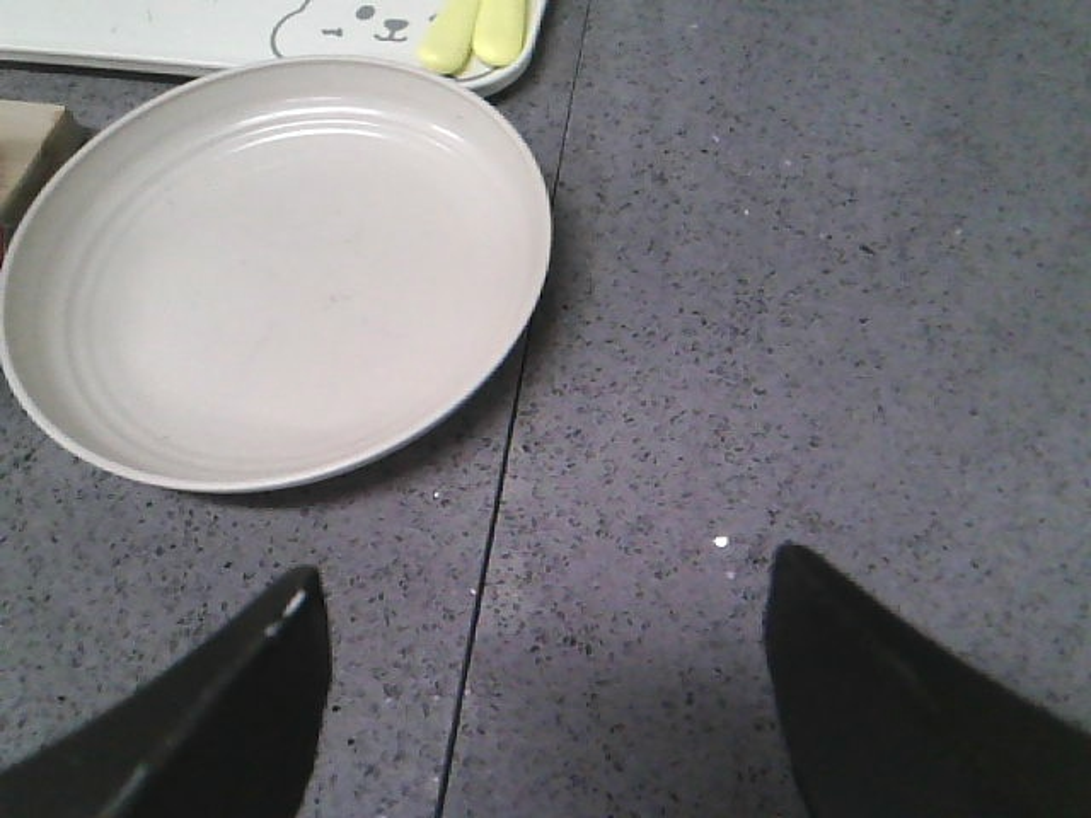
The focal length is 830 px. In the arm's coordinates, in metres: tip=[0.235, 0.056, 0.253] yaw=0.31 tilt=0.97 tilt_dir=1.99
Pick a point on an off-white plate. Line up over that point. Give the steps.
Off-white plate: at (282, 264)
Spot straight below the gripper: (637, 782)
Error right in the picture ≈ -0.122 m
Error up in the picture ≈ 0.190 m
Picture right, in the arm's axes = (cos(yaw), sin(yaw)) = (cos(0.31), sin(0.31)) = (0.952, 0.305)
Picture up, in the arm's axes = (-sin(yaw), cos(yaw)) = (-0.305, 0.952)
Move = error right × picture right + error up × picture up = -0.122 × (0.952, 0.305) + 0.190 × (-0.305, 0.952) = (-0.174, 0.144) m
New position = tip + move = (0.235, 0.056) + (-0.174, 0.144) = (0.061, 0.200) m
Distance to move = √((-0.174)² + 0.144²) = 0.226 m
Already lined up (within 0.02 m)? 0.226 ≥ 0.02, so no
